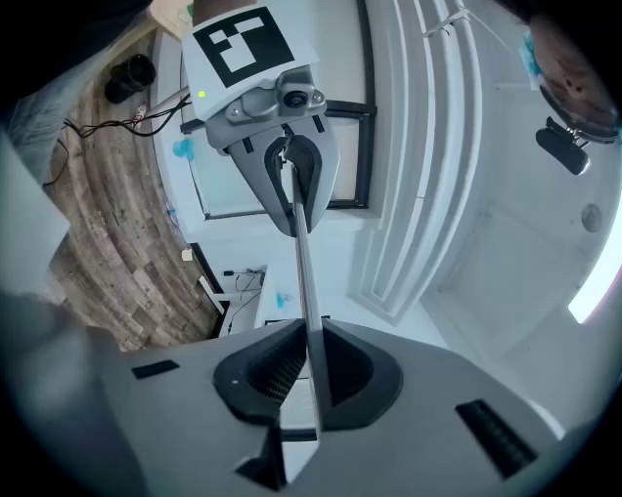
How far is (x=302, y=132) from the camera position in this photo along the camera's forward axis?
10.9cm

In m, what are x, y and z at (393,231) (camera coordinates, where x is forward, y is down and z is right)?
(1.254, -0.154, 0.763)

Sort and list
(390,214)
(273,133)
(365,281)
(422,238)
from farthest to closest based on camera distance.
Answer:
(365,281), (390,214), (422,238), (273,133)

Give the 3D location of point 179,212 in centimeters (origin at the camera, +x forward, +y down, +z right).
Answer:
(94.0, -29.2, -106.2)

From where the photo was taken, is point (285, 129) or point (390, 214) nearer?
point (285, 129)

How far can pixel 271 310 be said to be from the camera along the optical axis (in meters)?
1.19

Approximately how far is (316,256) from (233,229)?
0.76 metres

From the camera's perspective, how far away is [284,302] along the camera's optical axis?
1564 millimetres

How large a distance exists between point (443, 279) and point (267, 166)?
8.025 ft

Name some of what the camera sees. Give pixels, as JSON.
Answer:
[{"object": "shelf", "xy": [301, 272]}]

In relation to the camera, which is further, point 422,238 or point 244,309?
point 244,309

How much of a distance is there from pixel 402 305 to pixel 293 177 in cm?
160.4

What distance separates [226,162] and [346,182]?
107.9 centimetres

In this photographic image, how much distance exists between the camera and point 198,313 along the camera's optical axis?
113.9 cm

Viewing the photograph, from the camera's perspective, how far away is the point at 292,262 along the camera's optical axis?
1.33 metres

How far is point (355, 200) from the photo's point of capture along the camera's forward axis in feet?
4.42

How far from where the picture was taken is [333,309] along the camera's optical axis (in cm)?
158.5

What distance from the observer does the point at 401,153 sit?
85.5 cm
